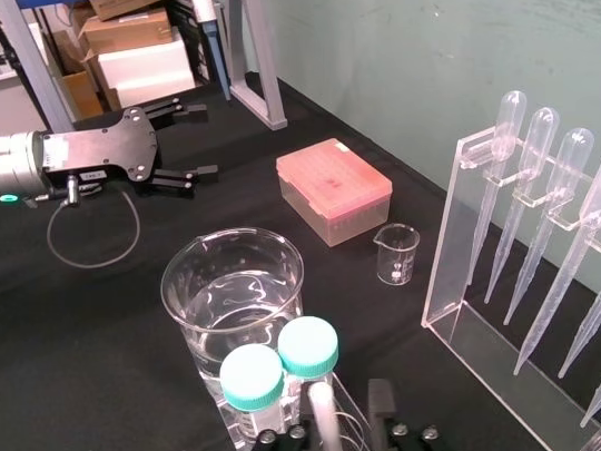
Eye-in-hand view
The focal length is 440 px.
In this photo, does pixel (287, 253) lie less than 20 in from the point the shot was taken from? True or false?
True.
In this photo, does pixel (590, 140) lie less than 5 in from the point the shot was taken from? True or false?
False.
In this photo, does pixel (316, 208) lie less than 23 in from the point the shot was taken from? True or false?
True.
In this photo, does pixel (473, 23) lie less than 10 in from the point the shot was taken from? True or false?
False.
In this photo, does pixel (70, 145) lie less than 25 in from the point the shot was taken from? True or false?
True.
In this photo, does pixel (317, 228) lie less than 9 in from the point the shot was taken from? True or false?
False.
